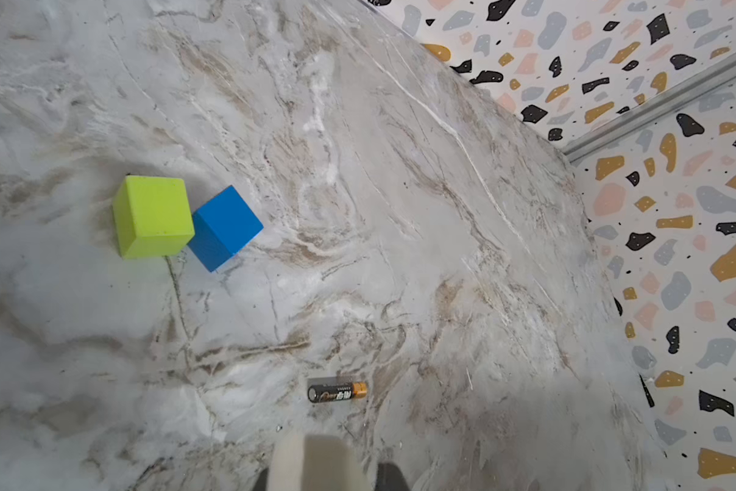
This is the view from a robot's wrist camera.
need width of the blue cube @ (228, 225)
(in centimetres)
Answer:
approx. 4.0 cm
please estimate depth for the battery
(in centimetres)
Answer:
approx. 25.7 cm
